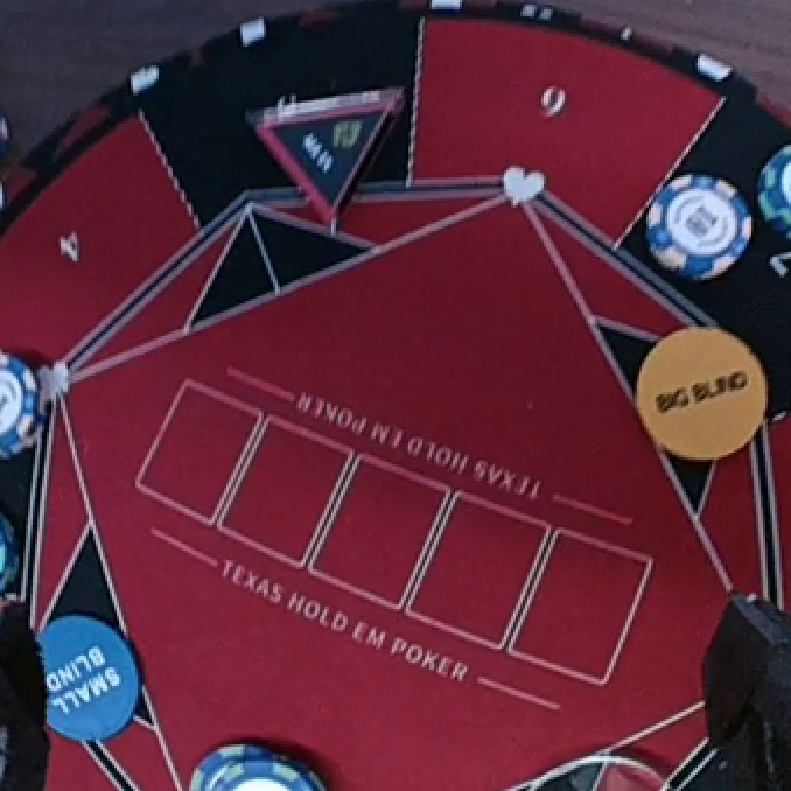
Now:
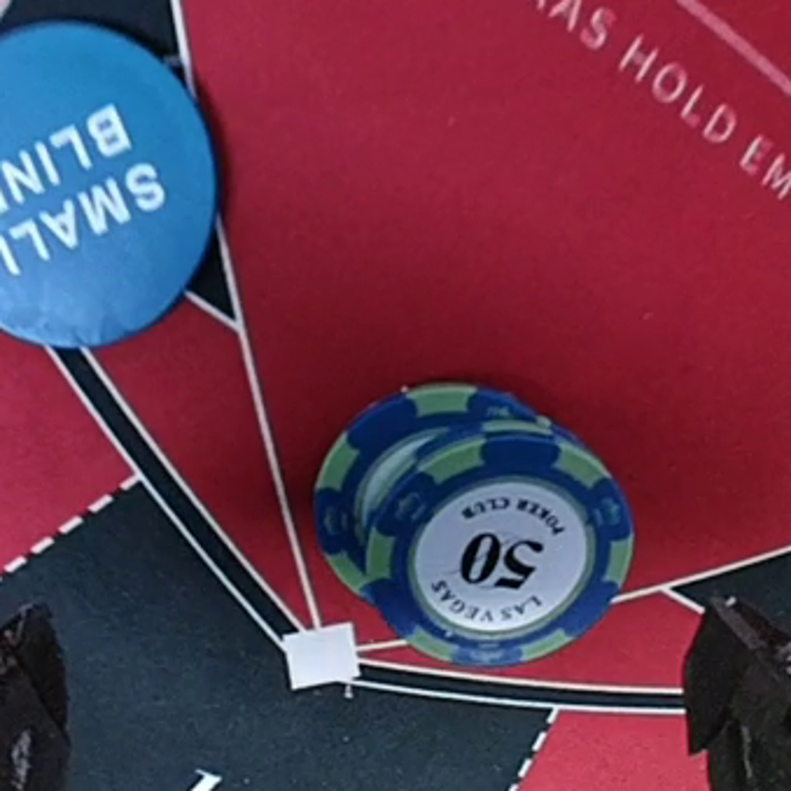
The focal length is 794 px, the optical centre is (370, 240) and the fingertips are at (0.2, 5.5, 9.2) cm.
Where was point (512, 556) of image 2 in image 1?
out of view
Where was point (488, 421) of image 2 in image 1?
[248, 757]
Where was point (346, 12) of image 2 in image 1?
[178, 603]
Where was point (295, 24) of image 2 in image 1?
[160, 610]
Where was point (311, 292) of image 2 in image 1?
[182, 712]
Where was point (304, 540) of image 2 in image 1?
out of view
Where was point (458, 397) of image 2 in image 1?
[239, 749]
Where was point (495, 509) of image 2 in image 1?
out of view
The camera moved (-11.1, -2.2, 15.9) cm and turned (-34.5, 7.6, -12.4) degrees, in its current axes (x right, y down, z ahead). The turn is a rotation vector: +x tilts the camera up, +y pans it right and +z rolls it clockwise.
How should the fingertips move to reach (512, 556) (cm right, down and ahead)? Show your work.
In image 1: out of view, so can't triangulate
Depth by eye ≈ 10.8 cm
Right of the camera ≈ 2.1 cm
Down from the camera ≈ 4.6 cm
Offset = (right, down, depth) − fingertips = (2.1, 4.6, 10.8) − (0.2, 5.5, 9.2) = (1.9, -0.9, 1.6) cm
Between the fingers? no
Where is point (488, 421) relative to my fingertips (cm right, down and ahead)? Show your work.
In image 1: (248, 757)
Lens distortion: too large to triangulate
Depth by eye ≈ 11.1 cm
Right of the camera = (x − centre x) × depth ÷ focal length = (488 − 370) × 11.1 ÷ 794 = 1.6 cm
Down from the camera = (y − centre y) × depth ÷ focal length = (421 − 240) × 11.1 ÷ 794 = 2.5 cm
Offset = (right, down, depth) − fingertips = (1.6, 2.5, 11.1) − (0.2, 5.5, 9.2) = (1.4, -3.0, 1.9) cm
Between the fingers? no
